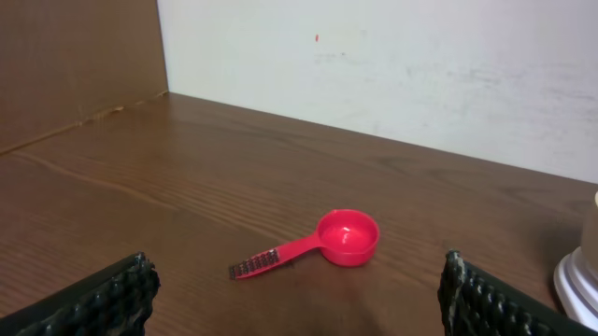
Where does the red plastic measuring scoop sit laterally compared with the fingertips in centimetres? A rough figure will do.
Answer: Best guess: 5 cm to the right.
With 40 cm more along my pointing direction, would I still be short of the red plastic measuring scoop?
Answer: nope
